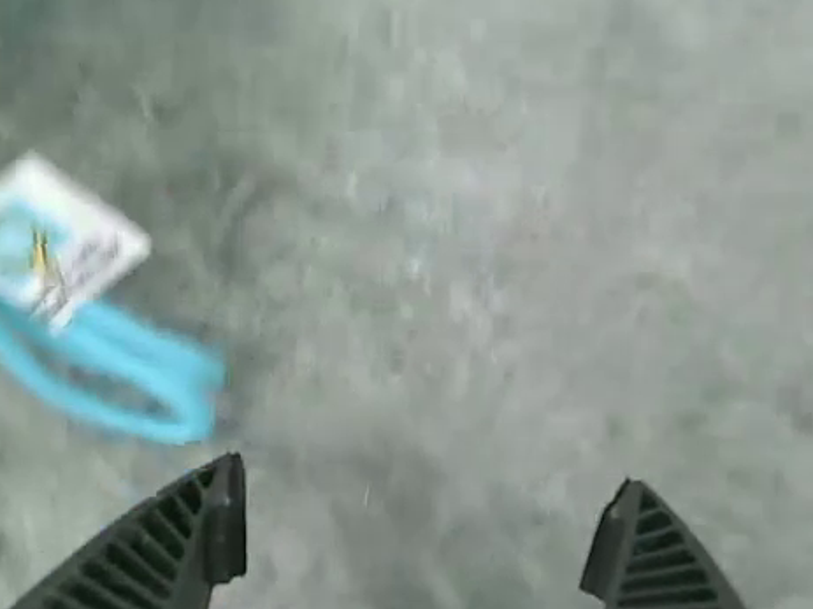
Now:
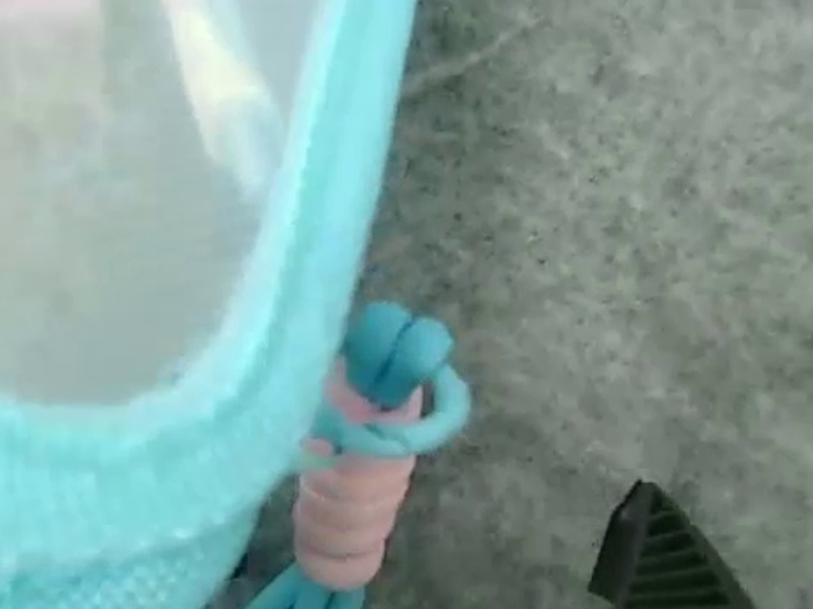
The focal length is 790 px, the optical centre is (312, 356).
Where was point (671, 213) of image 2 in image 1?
[379, 58]
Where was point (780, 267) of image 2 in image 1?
[449, 84]
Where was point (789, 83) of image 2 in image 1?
out of view
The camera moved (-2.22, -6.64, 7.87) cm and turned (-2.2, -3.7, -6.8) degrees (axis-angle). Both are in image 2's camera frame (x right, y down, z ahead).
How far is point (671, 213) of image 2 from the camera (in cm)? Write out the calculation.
In image 1: (379, 58)
Lens distortion: small
Without the rotation = (379, 58) rotated by (2.2, 3.7, 6.8) degrees = (470, 33)
Shift in x = 470 - 671 = -201 px
Pixels from centre = 470 - 312 = 158 px
Depth = (focal length * move right - pixels from centre * move ahead) / shift = (790 * (-2.22) - 158 * 7.87) / (-201) = (-1753.8 - 1243.46) / (-201) = -2997.26 / (-201) = 14.9 cm
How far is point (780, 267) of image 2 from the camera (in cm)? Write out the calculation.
In image 1: (449, 84)
Lens distortion: small
Without the rotation = (449, 84) rotated by (2.2, 3.7, 6.8) degrees = (539, 67)
Shift in x = 539 - 780 = -241 px
Pixels from centre = 539 - 312 = 227 px
Depth = (focal length * move right - pixels from centre * move ahead) / shift = (790 * (-2.22) - 227 * 7.87) / (-241) = (-1753.8 - 1786.49) / (-241) = -3540.29 / (-241) = 14.7 cm
